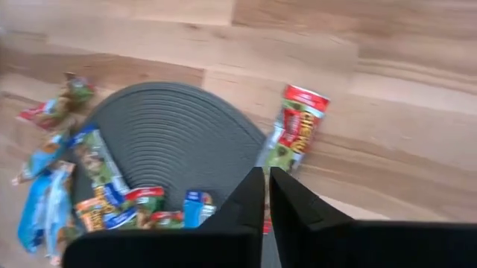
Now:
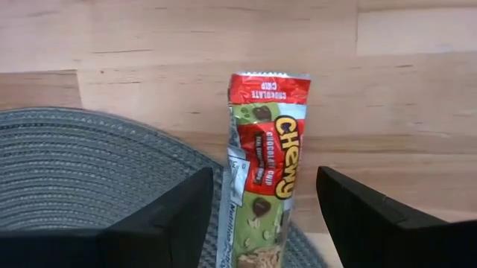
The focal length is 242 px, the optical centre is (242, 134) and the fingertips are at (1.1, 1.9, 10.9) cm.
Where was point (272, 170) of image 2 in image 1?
[293, 135]
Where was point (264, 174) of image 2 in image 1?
[288, 136]
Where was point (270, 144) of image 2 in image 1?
[296, 121]
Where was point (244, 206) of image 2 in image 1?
[274, 149]
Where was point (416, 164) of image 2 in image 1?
[370, 161]
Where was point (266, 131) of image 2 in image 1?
[295, 114]
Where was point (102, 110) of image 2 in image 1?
[211, 92]
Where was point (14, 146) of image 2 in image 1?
[160, 100]
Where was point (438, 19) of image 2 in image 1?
[396, 84]
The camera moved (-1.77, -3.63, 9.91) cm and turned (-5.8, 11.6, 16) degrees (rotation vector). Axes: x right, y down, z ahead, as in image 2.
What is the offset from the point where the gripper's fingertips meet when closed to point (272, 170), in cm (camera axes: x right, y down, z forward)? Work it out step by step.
In image 1: (293, 135)
Lens distortion: small
Corrected for the turn = (293, 135) rotated by (5.8, -11.6, -16) degrees = (239, 104)
Parallax in y = 104 - 170 = -66 px
Pixels from centre = 104 - 134 = -30 px
Depth = (focal length · move down - pixels from centre · move ahead) / parallax = (242 · (-3.63) - (-30) · 9.91) / (-66) = (-878.46 - (-297.3)) / (-66) = -581.16 / (-66) = 8.8 cm
Right of the camera = (x - centre x) · depth / focal length = (272 - 242) · 8.8 / 242 = 1.1 cm
Down from the camera = (y - centre y) · depth / focal length = (170 - 134) · 8.8 / 242 = 1.3 cm
From the fingertips = (right, down, depth) - fingertips = (1.1, 1.3, 8.8) - (1.1, 1.9, 10.9) = (0.0, -0.6, -2.1) cm
Between the fingers? maybe
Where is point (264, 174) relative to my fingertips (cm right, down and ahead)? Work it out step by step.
In image 1: (288, 136)
Lens distortion: small
Corrected for the turn = (288, 136) rotated by (5.8, -11.6, -16) degrees = (235, 106)
Parallax in y = 106 - 174 = -68 px
Pixels from centre = 106 - 134 = -28 px
Depth = (focal length · move down - pixels from centre · move ahead) / parallax = (242 · (-3.63) - (-28) · 9.91) / (-68) = (-878.46 - (-277.48)) / (-68) = -600.98 / (-68) = 8.8 cm
Right of the camera = (x - centre x) · depth / focal length = (264 - 242) · 8.8 / 242 = 0.8 cm
Down from the camera = (y - centre y) · depth / focal length = (174 - 134) · 8.8 / 242 = 1.5 cm
From the fingertips = (right, down, depth) - fingertips = (0.8, 1.5, 8.8) - (1.1, 1.9, 10.9) = (-0.3, -0.4, -2.1) cm
Between the fingers? maybe
